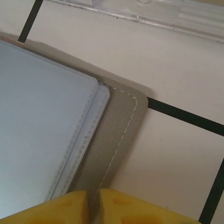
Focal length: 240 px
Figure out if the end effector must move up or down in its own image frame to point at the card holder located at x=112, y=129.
up

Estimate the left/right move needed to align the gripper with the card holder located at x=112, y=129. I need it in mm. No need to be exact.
right by 8 millimeters

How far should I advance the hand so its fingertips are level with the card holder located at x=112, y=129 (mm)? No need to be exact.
approx. 15 millimeters

